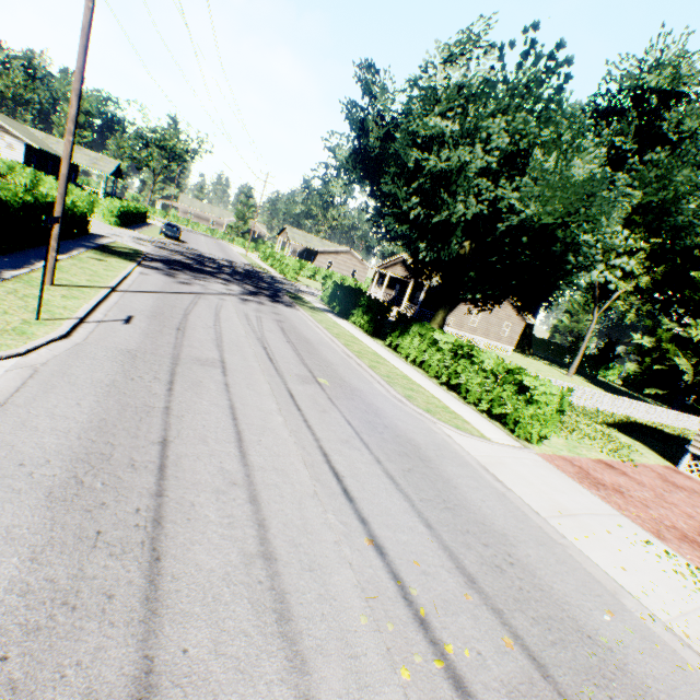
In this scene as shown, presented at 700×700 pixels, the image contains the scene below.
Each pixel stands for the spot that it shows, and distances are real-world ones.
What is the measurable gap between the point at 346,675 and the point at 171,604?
172 centimetres

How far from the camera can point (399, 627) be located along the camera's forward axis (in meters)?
3.77

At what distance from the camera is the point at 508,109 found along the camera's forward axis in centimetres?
1270

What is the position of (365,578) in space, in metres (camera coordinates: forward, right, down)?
(4.23, 0.19, 2.76)

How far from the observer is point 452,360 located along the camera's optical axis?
50.0ft

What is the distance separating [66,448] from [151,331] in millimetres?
5722

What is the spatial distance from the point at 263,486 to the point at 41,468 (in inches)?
104

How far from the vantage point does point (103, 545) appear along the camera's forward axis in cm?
352

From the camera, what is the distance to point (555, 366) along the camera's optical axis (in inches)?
1943

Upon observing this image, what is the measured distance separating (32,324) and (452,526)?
366 inches

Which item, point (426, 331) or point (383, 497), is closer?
point (383, 497)

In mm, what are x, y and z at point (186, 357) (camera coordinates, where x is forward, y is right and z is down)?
(8836, -4128, 179)

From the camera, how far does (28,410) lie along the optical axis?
16.5 feet

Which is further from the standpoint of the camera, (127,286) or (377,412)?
(127,286)

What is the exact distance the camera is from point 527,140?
12266 millimetres

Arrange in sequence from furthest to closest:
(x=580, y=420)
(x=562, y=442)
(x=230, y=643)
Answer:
1. (x=580, y=420)
2. (x=562, y=442)
3. (x=230, y=643)

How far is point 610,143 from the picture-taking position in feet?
141

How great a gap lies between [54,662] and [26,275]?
11685mm

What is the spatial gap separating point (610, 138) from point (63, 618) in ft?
194

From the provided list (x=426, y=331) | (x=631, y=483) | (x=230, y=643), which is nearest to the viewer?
(x=230, y=643)

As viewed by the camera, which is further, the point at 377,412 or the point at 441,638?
the point at 377,412

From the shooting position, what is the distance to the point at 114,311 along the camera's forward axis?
1031 centimetres

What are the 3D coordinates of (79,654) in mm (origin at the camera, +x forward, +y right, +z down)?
(2664, -2060, 2319)
